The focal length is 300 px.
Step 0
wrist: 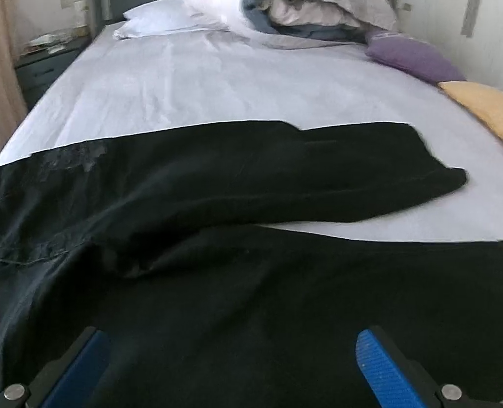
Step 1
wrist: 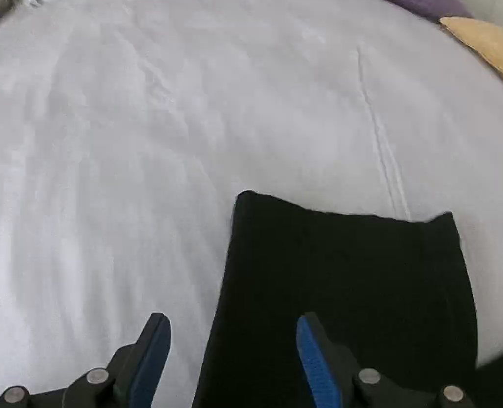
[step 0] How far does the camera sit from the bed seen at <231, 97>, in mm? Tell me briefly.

The bed seen at <231, 97> sits about 382 mm away.

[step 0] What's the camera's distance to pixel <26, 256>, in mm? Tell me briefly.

Maybe 178 mm.

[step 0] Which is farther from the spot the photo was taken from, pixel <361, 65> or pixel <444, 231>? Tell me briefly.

Probably pixel <361, 65>.

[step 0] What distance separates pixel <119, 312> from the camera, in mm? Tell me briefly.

The depth is 161 mm.

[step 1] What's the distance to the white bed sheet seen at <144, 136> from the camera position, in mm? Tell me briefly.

The white bed sheet seen at <144, 136> sits about 215 mm away.

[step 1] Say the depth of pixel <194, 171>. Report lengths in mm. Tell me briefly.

198 mm, roughly.

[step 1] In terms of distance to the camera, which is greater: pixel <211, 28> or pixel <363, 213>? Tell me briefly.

Pixel <211, 28>, I'd say.

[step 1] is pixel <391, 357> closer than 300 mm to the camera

yes

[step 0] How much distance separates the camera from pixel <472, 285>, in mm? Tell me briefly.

That's 190 mm.

